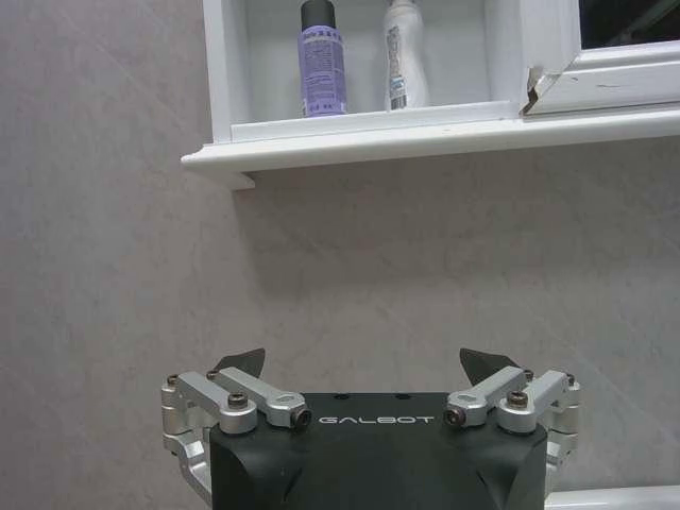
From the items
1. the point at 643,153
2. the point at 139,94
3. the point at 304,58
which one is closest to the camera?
the point at 304,58

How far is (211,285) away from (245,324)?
61 millimetres

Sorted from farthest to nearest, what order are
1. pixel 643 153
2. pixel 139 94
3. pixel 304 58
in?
pixel 139 94 → pixel 643 153 → pixel 304 58

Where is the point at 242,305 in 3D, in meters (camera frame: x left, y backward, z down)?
(0.116, -0.490, 0.053)

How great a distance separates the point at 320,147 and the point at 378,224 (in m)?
0.14

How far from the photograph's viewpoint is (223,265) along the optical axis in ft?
1.61

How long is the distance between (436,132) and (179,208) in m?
0.31

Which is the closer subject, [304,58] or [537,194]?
[304,58]

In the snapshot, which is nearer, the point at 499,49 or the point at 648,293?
the point at 499,49

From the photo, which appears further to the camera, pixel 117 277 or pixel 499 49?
pixel 117 277

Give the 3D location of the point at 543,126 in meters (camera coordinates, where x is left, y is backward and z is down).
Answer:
(-0.170, -0.350, -0.112)

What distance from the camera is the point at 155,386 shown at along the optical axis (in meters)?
0.50

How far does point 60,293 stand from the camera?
1.655 ft

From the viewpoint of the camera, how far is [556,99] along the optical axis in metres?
0.35

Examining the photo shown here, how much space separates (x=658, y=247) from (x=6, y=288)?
768mm

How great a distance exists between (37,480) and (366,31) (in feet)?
2.19

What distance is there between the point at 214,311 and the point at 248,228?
0.11 m

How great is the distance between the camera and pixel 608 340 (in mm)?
466

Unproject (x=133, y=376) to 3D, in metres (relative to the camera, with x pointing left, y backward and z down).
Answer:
(0.251, -0.500, 0.141)

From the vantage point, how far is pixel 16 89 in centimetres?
50.5

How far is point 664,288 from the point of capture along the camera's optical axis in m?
0.46

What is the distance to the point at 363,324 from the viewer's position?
0.48 metres

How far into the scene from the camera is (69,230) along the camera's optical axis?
19.79 inches
